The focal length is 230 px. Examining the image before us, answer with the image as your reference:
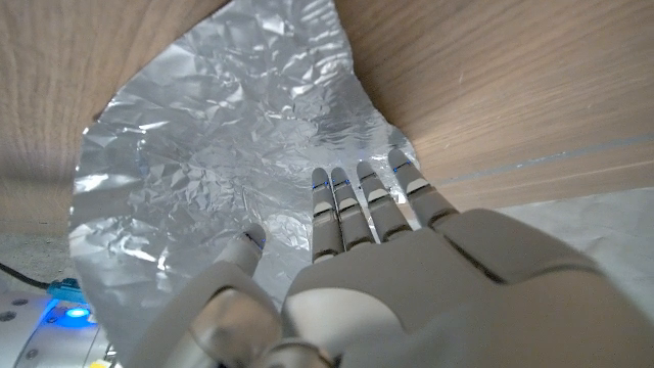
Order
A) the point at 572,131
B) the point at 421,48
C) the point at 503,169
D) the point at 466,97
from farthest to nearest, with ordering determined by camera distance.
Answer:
the point at 503,169 → the point at 572,131 → the point at 466,97 → the point at 421,48

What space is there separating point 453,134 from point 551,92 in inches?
2.49

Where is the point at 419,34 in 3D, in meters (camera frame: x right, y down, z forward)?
(0.050, -0.074, 0.117)

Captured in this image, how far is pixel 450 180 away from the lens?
0.30 metres

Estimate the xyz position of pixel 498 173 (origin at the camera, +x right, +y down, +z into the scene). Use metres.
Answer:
(0.215, -0.019, 0.279)

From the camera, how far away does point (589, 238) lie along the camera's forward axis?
1.181ft

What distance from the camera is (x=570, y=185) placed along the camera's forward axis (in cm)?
31.8

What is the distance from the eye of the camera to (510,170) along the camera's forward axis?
270 mm

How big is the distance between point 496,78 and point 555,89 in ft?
0.16

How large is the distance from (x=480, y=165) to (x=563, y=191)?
0.678 feet

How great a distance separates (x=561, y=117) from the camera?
0.18 metres

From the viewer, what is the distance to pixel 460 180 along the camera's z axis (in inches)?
11.76

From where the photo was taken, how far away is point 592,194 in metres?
0.36

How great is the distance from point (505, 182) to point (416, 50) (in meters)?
0.27

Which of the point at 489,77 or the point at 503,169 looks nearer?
the point at 489,77

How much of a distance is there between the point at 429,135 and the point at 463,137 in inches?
1.27

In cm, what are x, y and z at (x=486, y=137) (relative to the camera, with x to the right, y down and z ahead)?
(14.9, -4.4, 20.6)

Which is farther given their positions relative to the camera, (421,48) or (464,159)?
(464,159)

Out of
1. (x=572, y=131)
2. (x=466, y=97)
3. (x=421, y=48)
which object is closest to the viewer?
(x=421, y=48)

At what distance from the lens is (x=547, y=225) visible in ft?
1.30

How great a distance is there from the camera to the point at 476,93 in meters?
0.15

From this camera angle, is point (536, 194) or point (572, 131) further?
point (536, 194)
